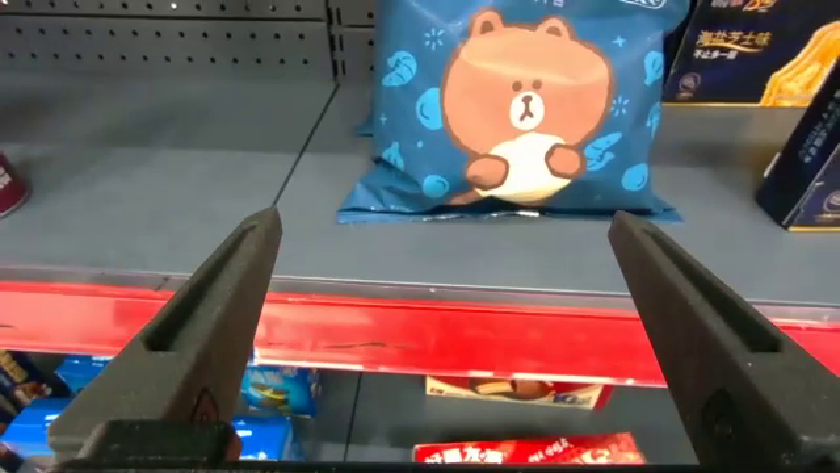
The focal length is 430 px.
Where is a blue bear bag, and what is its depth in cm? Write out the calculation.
Pixel: (517, 112)
Opposite edges: (373, 111), (660, 111)
Size in pixels = 660 - 373 = 287 px
True size ~ 16.6 cm
Depth = focal length * true size / size in pixels = 430 * 16.6 / 287 = 24.9 cm
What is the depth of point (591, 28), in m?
0.23
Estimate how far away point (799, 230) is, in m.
0.27
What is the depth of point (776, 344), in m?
0.08
